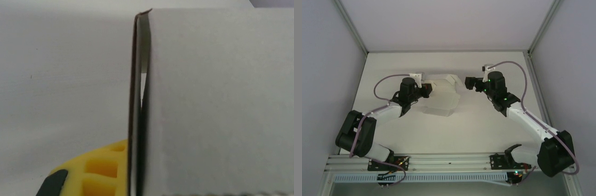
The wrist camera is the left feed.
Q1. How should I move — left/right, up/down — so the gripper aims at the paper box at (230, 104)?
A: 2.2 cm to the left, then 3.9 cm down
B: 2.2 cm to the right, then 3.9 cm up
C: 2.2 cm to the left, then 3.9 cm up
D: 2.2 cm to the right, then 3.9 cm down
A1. B: 2.2 cm to the right, then 3.9 cm up

